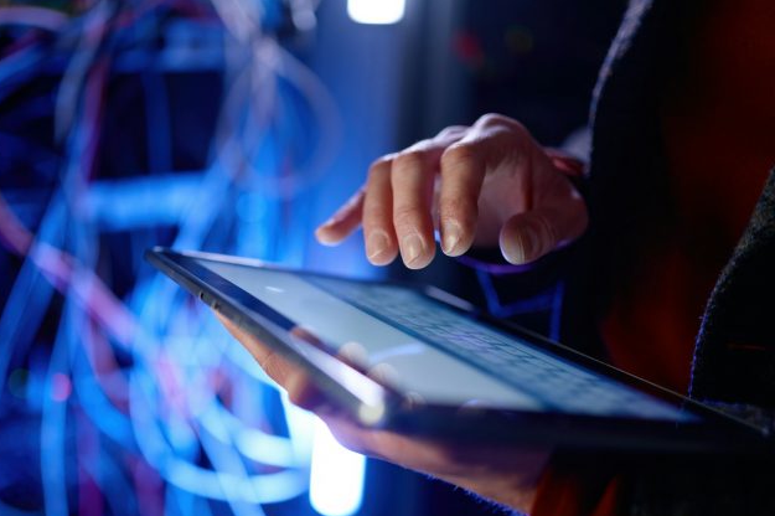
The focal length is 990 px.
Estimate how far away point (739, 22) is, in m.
0.508
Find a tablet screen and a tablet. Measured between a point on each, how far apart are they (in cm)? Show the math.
Tablet screen: pixel (438, 349), depth ≈ 37.9 cm
Tablet: pixel (449, 362), depth ≈ 35.7 cm
Difference across the image ≈ 0.3 cm
Depth difference = 37.9 - 35.7 = 2.2 cm
Straight-line distance = sqrt(difference across the image^2 + depth difference^2) = sqrt(0.3^2 + 2.2^2) = 2.2 cm
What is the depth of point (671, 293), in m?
0.543
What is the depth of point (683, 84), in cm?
54.5
